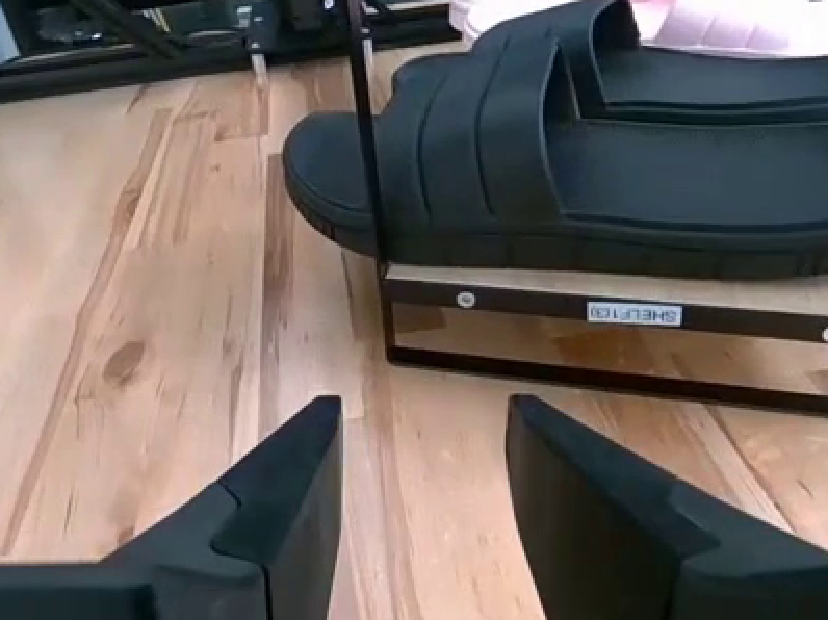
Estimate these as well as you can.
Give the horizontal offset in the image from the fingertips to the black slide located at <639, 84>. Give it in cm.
Right by 12.9 cm.
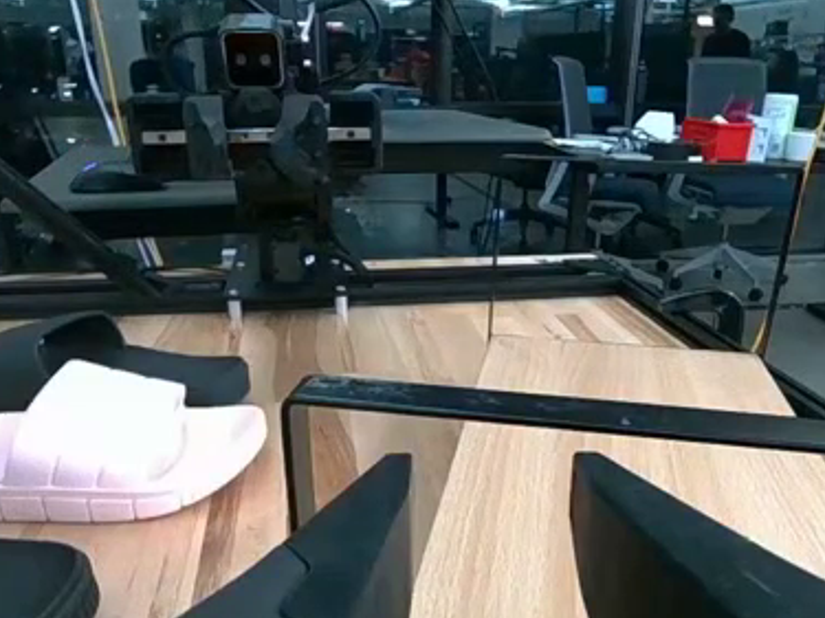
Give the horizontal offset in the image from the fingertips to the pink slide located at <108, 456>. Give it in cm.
Left by 18.6 cm.
